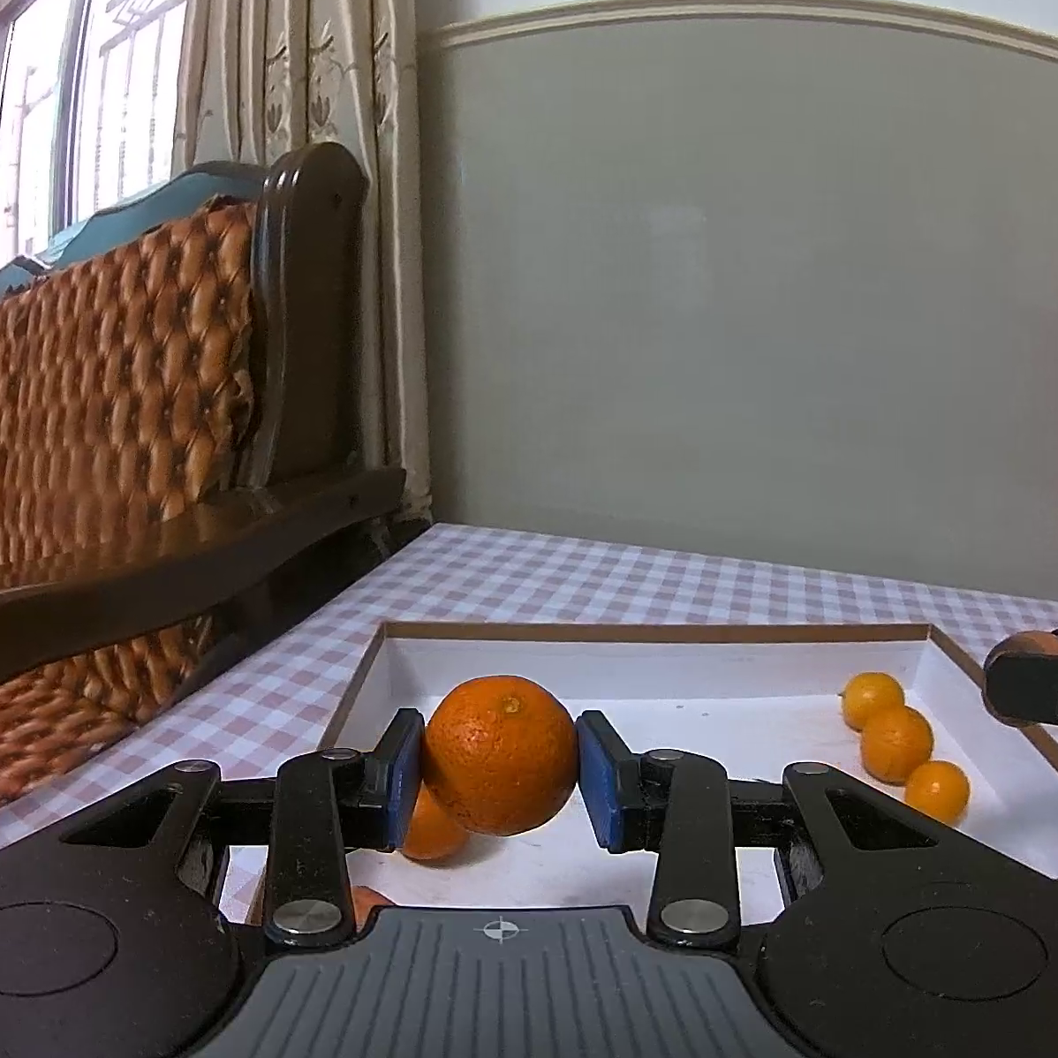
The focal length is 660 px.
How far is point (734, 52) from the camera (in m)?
0.446
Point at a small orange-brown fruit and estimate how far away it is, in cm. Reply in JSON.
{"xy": [499, 744], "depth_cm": 13.1}
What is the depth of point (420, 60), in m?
0.557
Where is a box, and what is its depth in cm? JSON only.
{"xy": [739, 696], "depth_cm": 34.7}
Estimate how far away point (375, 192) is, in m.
0.576
